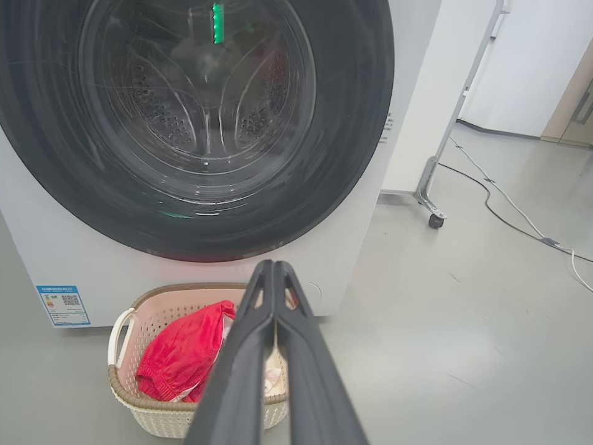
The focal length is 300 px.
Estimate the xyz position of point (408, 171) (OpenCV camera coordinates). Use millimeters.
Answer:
(445, -203, 1258)

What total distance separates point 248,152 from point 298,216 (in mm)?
122

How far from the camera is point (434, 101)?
1.113m

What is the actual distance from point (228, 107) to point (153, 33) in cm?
12.7

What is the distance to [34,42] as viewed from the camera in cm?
30.3

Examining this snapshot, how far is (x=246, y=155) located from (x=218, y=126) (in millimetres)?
58

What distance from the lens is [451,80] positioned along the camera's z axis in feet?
3.547

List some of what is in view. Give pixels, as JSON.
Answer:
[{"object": "cream basket", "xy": [145, 419]}, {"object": "white washing machine", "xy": [28, 259]}]

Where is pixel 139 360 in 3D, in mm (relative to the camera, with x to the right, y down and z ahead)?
(-234, 205, 421)

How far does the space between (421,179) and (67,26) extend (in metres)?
1.224

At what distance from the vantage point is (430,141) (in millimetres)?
1195

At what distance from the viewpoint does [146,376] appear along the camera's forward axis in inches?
15.86

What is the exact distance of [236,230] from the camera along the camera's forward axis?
46.2cm

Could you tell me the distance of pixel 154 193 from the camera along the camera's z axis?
1.368ft

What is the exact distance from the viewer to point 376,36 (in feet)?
1.191
